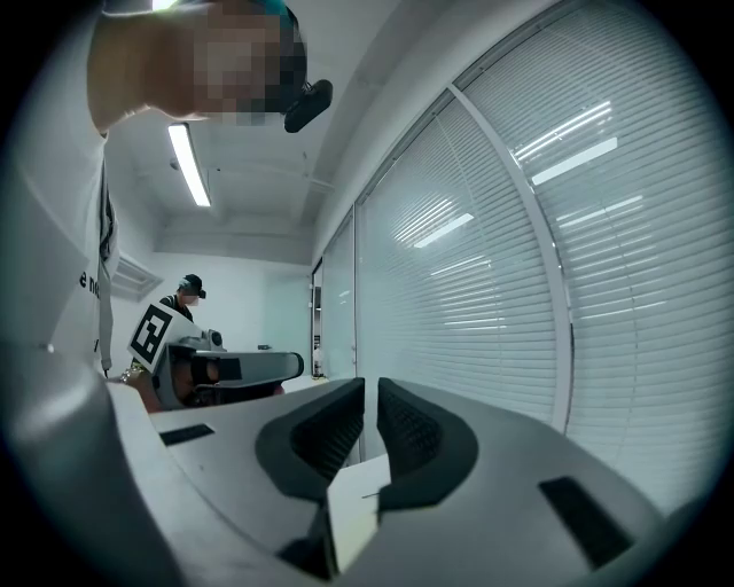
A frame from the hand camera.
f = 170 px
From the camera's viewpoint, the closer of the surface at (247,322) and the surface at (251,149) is the surface at (251,149).
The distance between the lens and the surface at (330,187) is 6.6 ft.
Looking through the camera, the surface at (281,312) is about 9.2 ft away.
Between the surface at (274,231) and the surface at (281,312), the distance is 5.4 ft.
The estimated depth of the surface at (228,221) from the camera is 8.9 ft.
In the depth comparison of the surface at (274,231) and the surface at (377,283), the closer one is the surface at (377,283).
